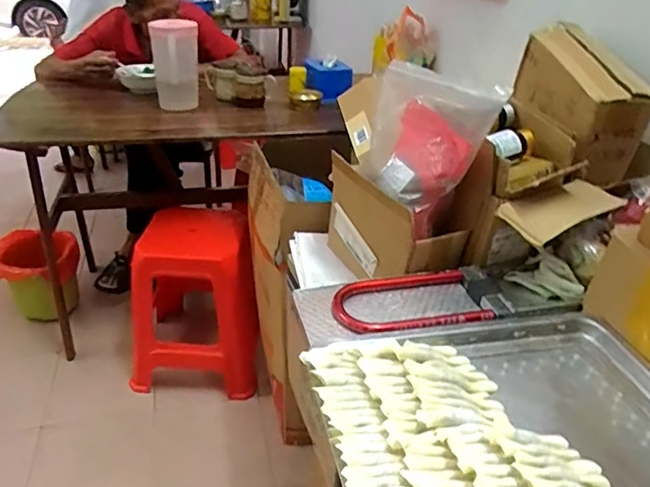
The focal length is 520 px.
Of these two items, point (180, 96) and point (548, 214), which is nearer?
point (548, 214)

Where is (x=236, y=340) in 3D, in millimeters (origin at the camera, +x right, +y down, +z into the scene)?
(-248, 272, 1429)

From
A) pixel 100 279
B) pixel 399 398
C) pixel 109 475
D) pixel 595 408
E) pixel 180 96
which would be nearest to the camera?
pixel 399 398

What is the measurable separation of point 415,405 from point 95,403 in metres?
1.207

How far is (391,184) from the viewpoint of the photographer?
76.9 centimetres

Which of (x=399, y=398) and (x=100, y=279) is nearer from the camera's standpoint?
(x=399, y=398)

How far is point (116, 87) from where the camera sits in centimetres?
150.4

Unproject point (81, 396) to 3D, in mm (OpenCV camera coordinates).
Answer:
(-703, 442, 1444)

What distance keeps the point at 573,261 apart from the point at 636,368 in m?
0.167

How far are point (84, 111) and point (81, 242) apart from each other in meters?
0.688

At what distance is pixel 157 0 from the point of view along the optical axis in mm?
1436

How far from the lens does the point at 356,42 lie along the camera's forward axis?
198.2 cm

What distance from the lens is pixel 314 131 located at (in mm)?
1327

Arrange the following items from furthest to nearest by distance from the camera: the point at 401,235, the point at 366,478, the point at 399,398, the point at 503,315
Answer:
1. the point at 401,235
2. the point at 503,315
3. the point at 399,398
4. the point at 366,478

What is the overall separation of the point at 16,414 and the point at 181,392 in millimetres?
446

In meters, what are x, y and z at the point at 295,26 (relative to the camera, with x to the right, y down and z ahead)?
(-0.138, -1.012, 2.400)

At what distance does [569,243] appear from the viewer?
29.84 inches

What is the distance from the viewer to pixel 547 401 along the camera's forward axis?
60.6cm

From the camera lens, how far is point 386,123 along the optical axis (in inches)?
30.89

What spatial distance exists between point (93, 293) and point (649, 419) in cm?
162.9

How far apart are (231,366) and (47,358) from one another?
0.594 m

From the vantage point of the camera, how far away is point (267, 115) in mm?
1451

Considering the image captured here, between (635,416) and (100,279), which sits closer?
(635,416)
